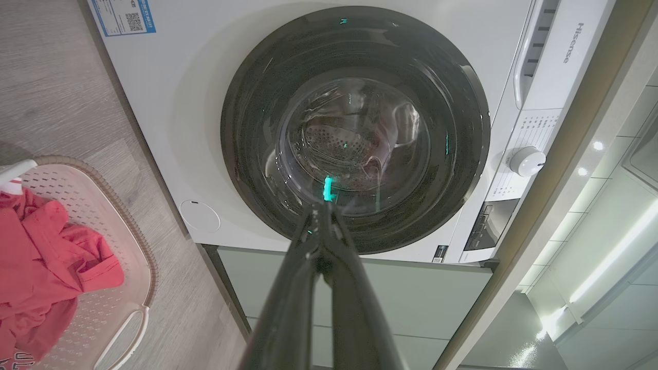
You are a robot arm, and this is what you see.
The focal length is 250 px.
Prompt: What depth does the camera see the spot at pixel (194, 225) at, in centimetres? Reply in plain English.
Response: I'd say 69.1 centimeters.

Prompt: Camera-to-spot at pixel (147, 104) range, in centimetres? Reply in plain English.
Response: Close to 50.1 centimeters.

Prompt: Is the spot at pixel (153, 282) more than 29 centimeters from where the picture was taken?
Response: Yes

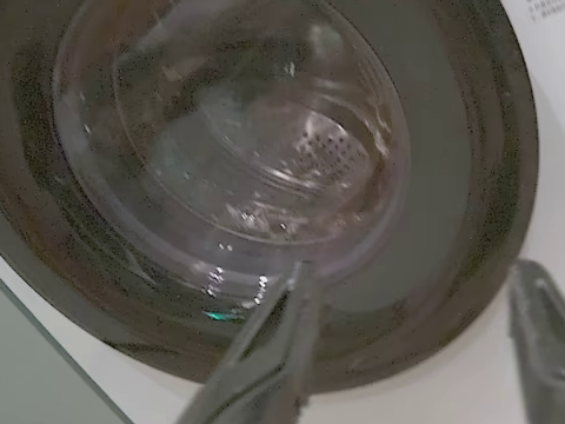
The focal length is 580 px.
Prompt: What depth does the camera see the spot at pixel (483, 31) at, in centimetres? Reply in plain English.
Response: I'd say 37.2 centimeters.

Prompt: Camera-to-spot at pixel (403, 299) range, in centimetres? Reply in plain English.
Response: Close to 52.0 centimeters.

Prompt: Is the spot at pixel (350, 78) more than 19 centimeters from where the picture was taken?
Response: Yes

